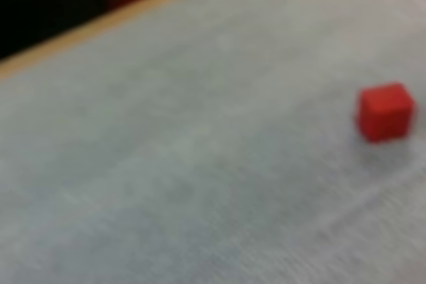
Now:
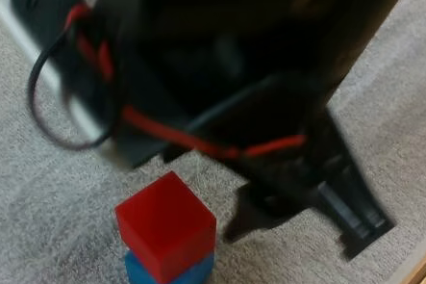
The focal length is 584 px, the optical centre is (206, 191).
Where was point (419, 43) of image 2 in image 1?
out of view
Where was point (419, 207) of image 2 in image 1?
out of view
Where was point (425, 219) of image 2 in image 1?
out of view
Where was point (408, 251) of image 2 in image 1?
out of view
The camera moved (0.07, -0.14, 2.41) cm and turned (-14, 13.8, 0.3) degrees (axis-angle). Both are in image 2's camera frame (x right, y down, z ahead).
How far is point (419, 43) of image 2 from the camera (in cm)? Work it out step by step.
Same point in image 1: out of view, so can't triangulate
Estimated depth ≈ 38.3 cm
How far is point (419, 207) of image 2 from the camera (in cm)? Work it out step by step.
Same point in image 1: out of view, so can't triangulate
Estimated depth ≈ 32.0 cm
